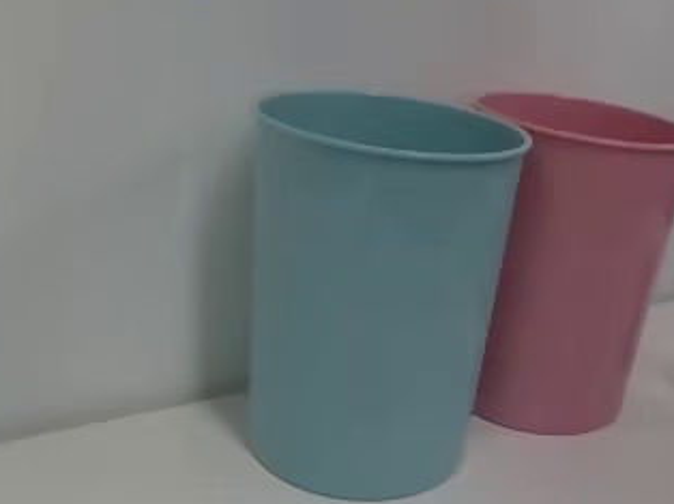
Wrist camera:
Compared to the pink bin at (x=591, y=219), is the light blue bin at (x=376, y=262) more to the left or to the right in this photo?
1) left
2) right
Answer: 1
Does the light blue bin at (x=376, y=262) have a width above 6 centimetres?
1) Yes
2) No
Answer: 1
